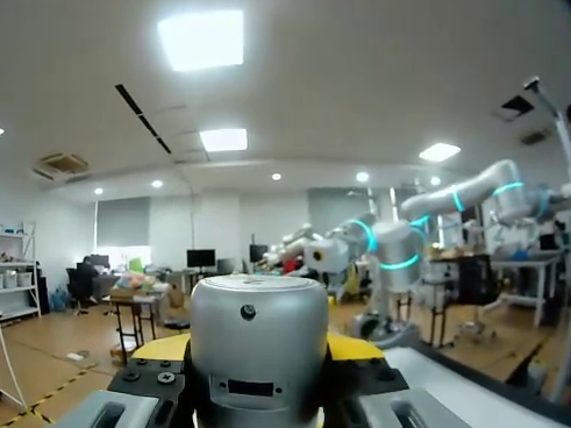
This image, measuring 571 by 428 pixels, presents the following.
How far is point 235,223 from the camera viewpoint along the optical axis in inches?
194.22

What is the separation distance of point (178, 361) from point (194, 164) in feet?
13.258

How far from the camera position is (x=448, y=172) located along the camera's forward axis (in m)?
4.659

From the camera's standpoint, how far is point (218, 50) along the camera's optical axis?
5.085ft

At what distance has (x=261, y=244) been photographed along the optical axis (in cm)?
482.7

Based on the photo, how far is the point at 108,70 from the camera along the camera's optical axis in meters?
1.433

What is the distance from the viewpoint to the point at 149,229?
454.4 centimetres

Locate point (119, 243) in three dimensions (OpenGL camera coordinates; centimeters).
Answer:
(-350.6, -58.4, -434.1)

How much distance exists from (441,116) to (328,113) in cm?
160.8

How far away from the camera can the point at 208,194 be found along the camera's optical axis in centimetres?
492.3

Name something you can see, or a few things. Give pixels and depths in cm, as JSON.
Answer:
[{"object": "inspection probe", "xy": [257, 375], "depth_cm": 6.5}]

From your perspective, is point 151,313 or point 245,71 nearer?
point 245,71

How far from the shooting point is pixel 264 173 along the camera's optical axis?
173.63 inches

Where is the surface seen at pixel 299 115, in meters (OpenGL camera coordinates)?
(0.185, 1.190, -2.821)

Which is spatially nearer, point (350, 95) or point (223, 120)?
point (350, 95)

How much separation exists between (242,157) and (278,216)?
5.468 ft

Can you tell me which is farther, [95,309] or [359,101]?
[95,309]

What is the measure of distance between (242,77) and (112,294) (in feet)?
7.407
